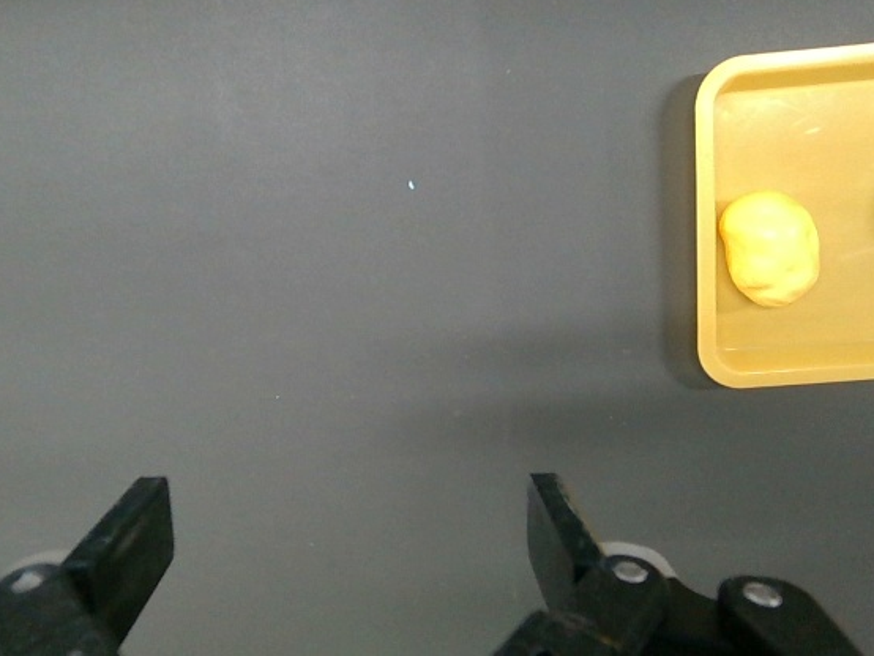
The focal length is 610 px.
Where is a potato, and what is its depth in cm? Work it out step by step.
Location: (770, 248)
Endpoints: (757, 191), (786, 304)
Size in the image = sqrt((786 - 757)^2 + (304 - 191)^2) = 117 px
True size ≈ 9.0 cm
Depth = focal length * true size / size in the image = 610 * 9.0 / 117 = 46.9 cm
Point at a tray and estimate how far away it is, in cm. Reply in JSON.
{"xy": [811, 357], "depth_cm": 49.9}
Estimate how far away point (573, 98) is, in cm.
49.6
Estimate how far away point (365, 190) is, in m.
0.513
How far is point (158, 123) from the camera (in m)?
0.512
